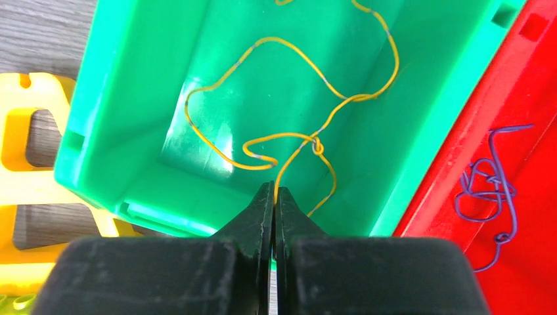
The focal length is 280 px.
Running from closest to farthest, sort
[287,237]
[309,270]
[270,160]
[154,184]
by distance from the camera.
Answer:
[309,270] < [287,237] < [154,184] < [270,160]

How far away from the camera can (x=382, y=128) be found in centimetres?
12.8

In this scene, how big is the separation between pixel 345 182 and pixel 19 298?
192 millimetres

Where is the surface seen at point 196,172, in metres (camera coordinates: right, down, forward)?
(-0.052, 0.008, 0.175)

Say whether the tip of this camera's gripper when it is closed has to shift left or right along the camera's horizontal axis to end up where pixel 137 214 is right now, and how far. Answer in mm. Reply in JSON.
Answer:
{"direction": "left", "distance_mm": 64}

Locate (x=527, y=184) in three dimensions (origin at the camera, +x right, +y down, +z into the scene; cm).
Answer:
(15.8, 1.6, 18.0)

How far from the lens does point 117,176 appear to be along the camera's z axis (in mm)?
125

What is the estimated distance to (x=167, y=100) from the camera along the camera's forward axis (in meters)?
0.15

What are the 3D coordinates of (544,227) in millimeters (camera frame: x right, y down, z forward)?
(155, 40, 165)

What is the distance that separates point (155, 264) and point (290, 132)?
0.14 meters

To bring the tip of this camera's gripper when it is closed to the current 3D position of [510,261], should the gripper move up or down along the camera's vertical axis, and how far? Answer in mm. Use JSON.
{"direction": "down", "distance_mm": 48}

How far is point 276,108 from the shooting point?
16.9 cm

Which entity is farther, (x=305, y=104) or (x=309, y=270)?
(x=305, y=104)

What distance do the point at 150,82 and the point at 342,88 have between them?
0.10m

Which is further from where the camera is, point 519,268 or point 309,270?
point 519,268

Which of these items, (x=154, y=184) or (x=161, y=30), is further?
(x=154, y=184)

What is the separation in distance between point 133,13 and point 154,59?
0.03m

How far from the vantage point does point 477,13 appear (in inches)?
3.65

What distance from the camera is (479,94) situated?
98mm

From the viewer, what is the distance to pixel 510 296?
0.559 ft

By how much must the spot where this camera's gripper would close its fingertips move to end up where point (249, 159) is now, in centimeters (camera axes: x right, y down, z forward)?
(-1.6, -1.6, 2.6)

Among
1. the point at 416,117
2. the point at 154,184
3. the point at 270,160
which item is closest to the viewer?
the point at 416,117

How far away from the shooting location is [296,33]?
158 millimetres

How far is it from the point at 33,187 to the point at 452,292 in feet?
0.64

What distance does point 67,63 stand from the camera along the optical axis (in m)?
0.16

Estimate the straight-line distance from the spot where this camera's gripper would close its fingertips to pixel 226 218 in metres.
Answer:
0.03
